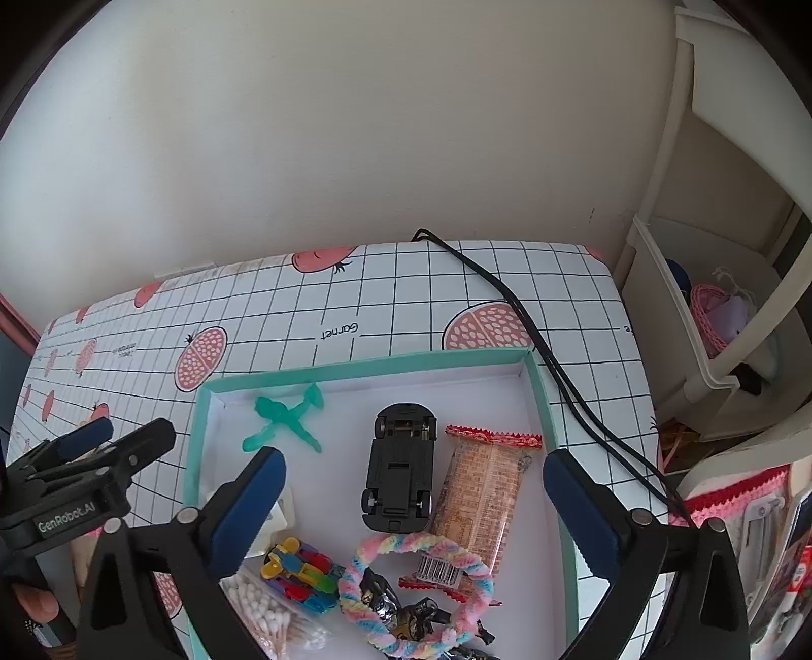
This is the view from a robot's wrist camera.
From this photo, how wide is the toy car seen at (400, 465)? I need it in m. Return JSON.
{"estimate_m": 0.034}

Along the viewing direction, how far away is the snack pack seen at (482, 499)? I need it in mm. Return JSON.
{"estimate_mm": 142}

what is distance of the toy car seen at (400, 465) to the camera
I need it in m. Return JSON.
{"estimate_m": 0.154}

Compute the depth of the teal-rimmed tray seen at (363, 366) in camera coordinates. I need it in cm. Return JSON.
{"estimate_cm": 18.9}

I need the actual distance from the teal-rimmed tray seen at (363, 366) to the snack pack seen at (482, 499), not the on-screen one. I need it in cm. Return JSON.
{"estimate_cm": 10.4}

